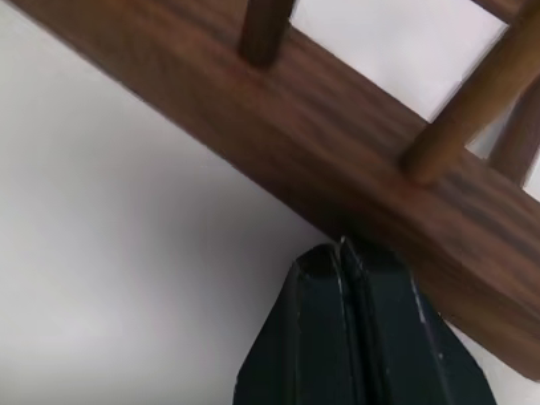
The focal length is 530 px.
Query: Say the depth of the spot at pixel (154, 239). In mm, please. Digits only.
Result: 100
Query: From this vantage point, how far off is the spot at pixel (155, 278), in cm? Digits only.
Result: 9.7
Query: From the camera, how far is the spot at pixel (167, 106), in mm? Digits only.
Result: 109
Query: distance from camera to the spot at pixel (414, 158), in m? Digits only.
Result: 0.090
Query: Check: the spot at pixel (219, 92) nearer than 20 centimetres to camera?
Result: yes
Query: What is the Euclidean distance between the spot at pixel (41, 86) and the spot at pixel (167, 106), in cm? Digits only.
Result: 2.6
